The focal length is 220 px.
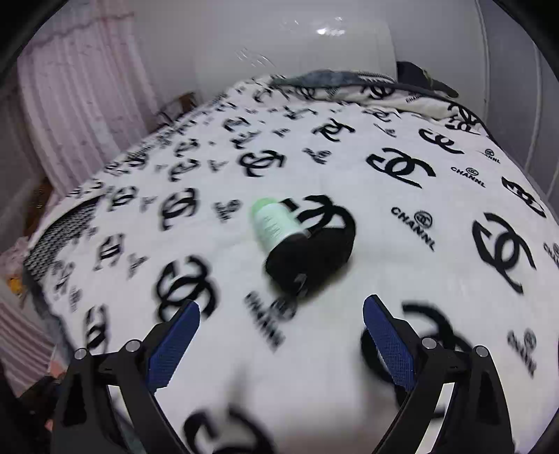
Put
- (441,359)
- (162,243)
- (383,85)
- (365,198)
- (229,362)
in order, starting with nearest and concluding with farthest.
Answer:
(441,359)
(229,362)
(365,198)
(162,243)
(383,85)

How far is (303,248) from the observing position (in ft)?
0.655

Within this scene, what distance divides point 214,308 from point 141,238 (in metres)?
0.245

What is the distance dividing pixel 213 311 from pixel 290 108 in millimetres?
718

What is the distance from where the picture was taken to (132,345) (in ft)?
0.208

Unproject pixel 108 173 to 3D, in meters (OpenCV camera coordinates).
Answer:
(-0.666, -0.265, 0.595)

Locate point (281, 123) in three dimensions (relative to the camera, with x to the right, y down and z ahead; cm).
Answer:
(-0.3, -33.1, 53.4)

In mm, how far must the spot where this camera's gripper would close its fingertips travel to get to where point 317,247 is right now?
83

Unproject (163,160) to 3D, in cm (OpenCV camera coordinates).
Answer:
(-39.1, -27.0, 59.6)

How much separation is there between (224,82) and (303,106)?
152.0cm

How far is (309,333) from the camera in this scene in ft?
0.588

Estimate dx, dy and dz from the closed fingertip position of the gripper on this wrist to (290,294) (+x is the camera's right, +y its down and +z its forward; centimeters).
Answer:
(0.7, 1.2, 6.8)

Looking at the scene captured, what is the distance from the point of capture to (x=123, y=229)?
1.267 feet

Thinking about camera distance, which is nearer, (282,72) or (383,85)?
(383,85)

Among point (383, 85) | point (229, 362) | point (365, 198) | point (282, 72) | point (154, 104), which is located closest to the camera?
point (229, 362)

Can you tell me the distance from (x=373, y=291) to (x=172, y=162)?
0.640 metres

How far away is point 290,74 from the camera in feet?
4.595

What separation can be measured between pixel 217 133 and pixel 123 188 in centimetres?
35.7

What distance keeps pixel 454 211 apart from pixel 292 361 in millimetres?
265

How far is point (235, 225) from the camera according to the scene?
0.300 metres

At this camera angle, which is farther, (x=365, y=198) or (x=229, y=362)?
(x=365, y=198)

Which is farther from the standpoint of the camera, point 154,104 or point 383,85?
point 154,104

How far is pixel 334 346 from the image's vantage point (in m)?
0.165

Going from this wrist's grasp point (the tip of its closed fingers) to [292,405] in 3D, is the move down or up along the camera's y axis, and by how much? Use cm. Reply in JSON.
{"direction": "down", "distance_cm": 9.6}

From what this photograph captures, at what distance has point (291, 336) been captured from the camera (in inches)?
7.15

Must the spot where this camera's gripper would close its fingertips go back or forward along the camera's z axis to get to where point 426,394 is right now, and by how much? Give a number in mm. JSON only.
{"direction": "back", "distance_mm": 88}

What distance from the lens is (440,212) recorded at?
0.219 meters
